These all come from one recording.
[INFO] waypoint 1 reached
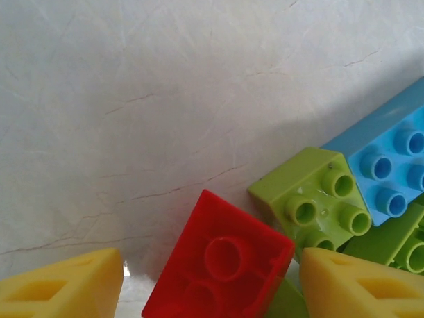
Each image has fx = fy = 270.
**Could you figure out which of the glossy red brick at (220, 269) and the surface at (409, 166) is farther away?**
Of the glossy red brick at (220, 269) and the surface at (409, 166), the one farther from the camera is the surface at (409, 166).

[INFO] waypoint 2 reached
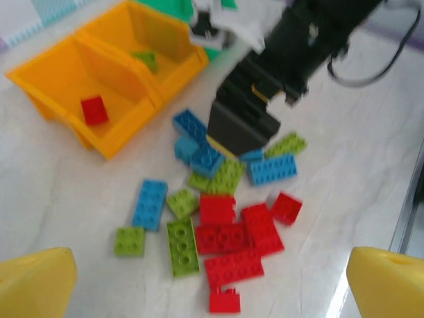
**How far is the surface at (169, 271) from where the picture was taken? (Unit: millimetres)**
The range from the camera to the surface at (169, 271) is 319 millimetres.

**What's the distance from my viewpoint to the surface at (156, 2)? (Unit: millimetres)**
The surface at (156, 2) is at a depth of 521 millimetres.

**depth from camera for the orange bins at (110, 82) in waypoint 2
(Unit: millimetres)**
The orange bins at (110, 82) in waypoint 2 is at a depth of 445 millimetres.

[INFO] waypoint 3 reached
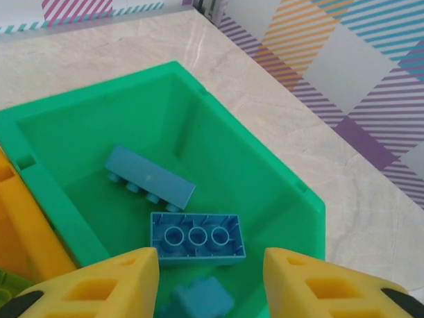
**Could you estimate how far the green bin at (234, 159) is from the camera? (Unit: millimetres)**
The camera's distance to the green bin at (234, 159) comes out to 185 millimetres.

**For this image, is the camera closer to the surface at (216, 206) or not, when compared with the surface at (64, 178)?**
no

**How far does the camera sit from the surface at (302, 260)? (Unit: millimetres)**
The range from the camera to the surface at (302, 260) is 79 millimetres.

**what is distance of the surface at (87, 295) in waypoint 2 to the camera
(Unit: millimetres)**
The estimated depth of the surface at (87, 295) in waypoint 2 from the camera is 302 millimetres.

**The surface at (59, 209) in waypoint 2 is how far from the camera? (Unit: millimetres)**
The surface at (59, 209) in waypoint 2 has a depth from the camera of 351 millimetres.

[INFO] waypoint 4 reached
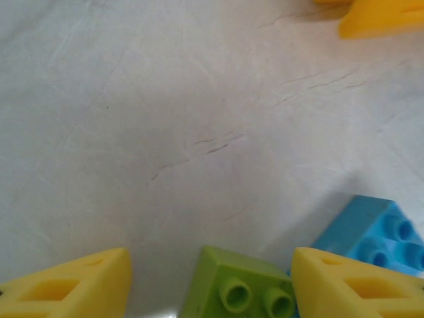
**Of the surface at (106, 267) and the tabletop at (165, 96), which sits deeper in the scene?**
As for the surface at (106, 267) and the tabletop at (165, 96), the farther away is the tabletop at (165, 96).

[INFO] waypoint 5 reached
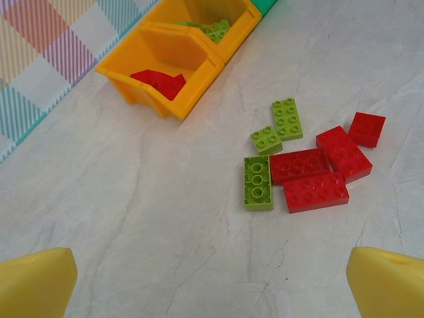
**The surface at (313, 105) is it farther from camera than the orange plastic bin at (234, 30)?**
no

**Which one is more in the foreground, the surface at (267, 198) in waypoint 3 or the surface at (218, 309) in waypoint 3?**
Of the surface at (267, 198) in waypoint 3 and the surface at (218, 309) in waypoint 3, the one in front from the camera's view is the surface at (218, 309) in waypoint 3.

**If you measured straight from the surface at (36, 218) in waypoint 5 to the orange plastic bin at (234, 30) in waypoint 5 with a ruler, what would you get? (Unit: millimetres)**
The distance of the surface at (36, 218) in waypoint 5 from the orange plastic bin at (234, 30) in waypoint 5 is about 444 millimetres.

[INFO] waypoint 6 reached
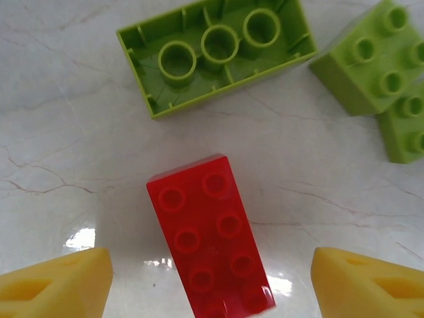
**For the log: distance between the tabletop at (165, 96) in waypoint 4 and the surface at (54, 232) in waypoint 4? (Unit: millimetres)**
Going straight from the tabletop at (165, 96) in waypoint 4 to the surface at (54, 232) in waypoint 4 covers 61 millimetres.

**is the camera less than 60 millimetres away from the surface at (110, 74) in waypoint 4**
no

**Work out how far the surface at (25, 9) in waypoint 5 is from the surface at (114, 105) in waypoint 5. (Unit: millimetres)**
Straight-line distance, the surface at (25, 9) in waypoint 5 to the surface at (114, 105) in waypoint 5: 256 millimetres.

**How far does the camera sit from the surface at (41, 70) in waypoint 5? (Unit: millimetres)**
The surface at (41, 70) in waypoint 5 has a depth from the camera of 572 millimetres.

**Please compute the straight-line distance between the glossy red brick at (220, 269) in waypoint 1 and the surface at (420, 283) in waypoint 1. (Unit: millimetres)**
Between the glossy red brick at (220, 269) in waypoint 1 and the surface at (420, 283) in waypoint 1, the distance is 50 millimetres.

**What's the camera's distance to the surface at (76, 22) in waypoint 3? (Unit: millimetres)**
The estimated depth of the surface at (76, 22) in waypoint 3 from the camera is 337 millimetres.

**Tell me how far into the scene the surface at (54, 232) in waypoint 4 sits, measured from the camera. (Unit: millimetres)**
The z-distance from the camera to the surface at (54, 232) in waypoint 4 is 91 millimetres.

